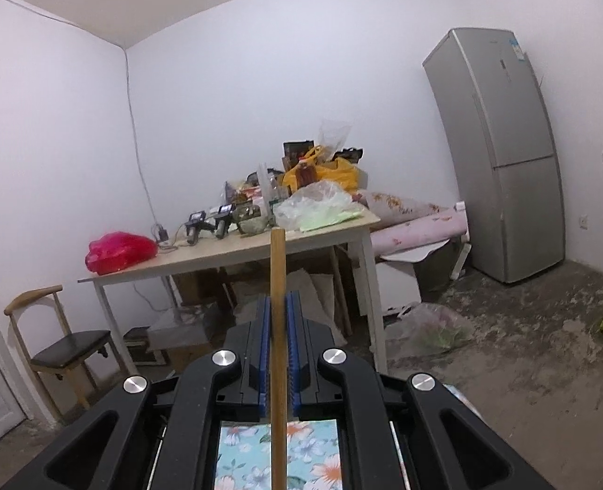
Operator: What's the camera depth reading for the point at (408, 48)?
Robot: 5.9ft
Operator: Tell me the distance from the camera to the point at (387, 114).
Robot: 6.3ft
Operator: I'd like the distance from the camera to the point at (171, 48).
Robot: 6.4ft
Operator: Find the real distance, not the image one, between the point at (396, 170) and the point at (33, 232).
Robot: 7.9ft
